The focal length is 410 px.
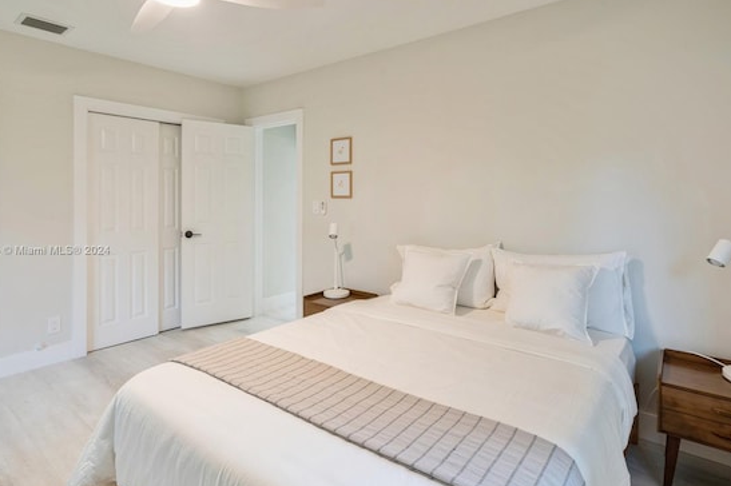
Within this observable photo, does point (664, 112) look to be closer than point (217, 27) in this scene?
Yes

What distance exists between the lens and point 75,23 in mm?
2799

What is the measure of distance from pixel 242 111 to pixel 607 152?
355 centimetres

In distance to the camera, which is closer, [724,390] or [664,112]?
[724,390]

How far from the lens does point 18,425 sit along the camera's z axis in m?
2.31

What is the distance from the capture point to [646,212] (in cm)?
220

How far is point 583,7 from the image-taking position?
2.38 m

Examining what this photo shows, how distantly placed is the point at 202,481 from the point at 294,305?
12.8 ft

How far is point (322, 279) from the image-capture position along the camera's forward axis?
375 cm

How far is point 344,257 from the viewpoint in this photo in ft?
11.8

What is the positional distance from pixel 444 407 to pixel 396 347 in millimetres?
581

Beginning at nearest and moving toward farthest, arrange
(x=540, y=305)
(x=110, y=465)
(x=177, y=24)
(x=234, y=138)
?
(x=110, y=465)
(x=540, y=305)
(x=177, y=24)
(x=234, y=138)

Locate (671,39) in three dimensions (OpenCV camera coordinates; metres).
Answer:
(1.57, -1.04, 2.14)

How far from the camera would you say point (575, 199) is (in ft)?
7.94

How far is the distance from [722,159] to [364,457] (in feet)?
7.23

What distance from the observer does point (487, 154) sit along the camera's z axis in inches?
108

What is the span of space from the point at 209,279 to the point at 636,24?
3.86 m

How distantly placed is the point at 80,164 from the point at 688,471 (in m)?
4.39

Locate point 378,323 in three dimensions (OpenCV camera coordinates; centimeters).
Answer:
(7, 45, 226)

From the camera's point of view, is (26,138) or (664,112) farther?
(26,138)

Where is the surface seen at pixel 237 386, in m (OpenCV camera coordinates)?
(-0.46, 0.51, 1.46)

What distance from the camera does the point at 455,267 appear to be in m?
2.53

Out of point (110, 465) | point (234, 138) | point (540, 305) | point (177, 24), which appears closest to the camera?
point (110, 465)
